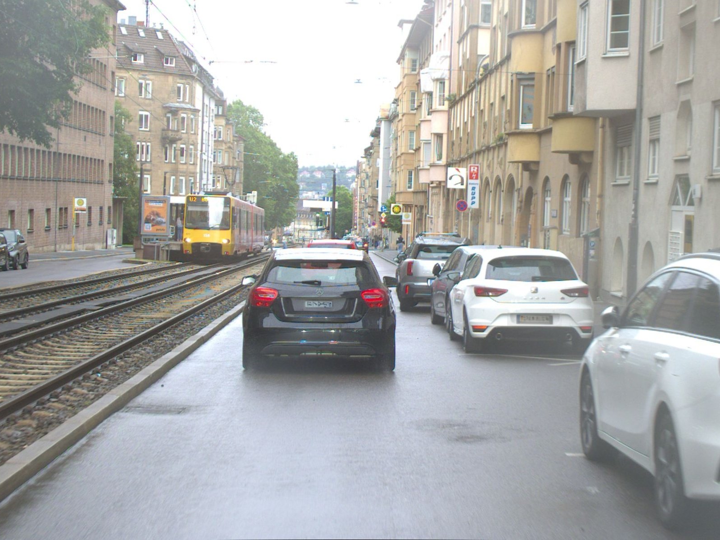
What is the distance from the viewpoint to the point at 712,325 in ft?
26.1

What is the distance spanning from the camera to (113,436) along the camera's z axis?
11.8 metres

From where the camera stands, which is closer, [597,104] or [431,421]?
[431,421]

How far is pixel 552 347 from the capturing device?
22.4 m

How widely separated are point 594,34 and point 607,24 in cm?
170

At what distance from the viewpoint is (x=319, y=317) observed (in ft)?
55.3

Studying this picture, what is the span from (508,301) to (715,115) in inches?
342

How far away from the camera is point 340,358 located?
1705 centimetres

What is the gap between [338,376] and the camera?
17210 millimetres

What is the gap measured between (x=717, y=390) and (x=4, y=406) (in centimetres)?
853

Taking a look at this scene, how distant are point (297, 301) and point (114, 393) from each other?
282 centimetres

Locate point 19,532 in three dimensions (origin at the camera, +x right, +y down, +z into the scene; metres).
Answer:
(-1.78, 1.37, 8.05)

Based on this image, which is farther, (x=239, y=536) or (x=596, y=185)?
(x=596, y=185)

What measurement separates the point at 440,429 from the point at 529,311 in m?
7.65

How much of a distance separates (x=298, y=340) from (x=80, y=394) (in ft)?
8.96

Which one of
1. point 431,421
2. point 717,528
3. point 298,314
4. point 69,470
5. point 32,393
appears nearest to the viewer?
point 717,528

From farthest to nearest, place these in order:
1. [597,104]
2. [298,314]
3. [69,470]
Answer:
1. [597,104]
2. [298,314]
3. [69,470]

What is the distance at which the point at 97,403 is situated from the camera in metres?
14.1

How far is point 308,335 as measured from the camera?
16878mm

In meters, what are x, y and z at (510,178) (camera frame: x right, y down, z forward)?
(5.99, -3.61, 61.59)

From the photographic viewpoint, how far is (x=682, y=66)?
30356 mm

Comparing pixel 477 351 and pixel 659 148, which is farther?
pixel 659 148

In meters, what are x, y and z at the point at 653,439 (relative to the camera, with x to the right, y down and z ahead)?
(1.69, 0.97, 8.90)
